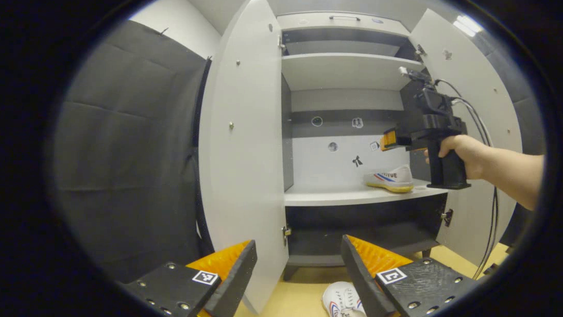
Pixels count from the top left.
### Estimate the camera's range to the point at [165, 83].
78.3 cm

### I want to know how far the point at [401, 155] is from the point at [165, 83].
138.5 cm

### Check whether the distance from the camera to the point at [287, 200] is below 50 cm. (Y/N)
Y

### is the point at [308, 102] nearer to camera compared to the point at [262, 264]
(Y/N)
N

